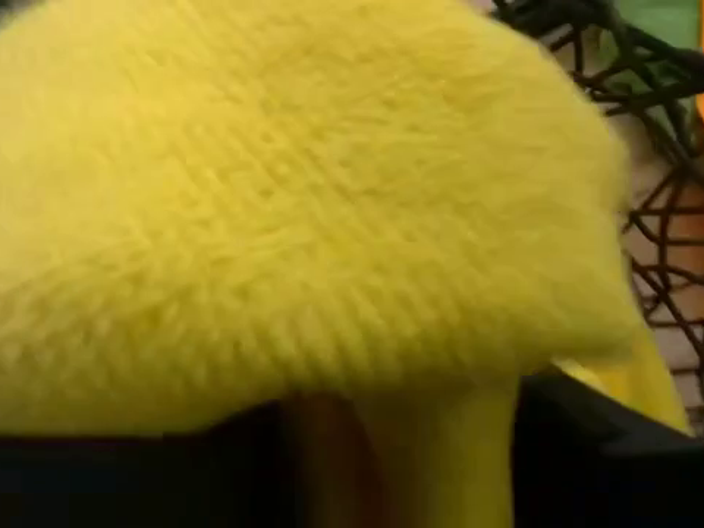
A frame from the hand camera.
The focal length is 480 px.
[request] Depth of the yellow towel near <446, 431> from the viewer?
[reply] 6.3 cm
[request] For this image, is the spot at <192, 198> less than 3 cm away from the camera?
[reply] no
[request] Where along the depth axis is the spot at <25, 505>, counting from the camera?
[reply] 3.5 cm
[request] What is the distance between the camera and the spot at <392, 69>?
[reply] 6.2 cm
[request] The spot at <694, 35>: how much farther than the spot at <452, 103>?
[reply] 16.5 cm
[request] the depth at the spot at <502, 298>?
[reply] 5.7 cm
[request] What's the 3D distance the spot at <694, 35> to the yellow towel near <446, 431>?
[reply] 26.1 cm
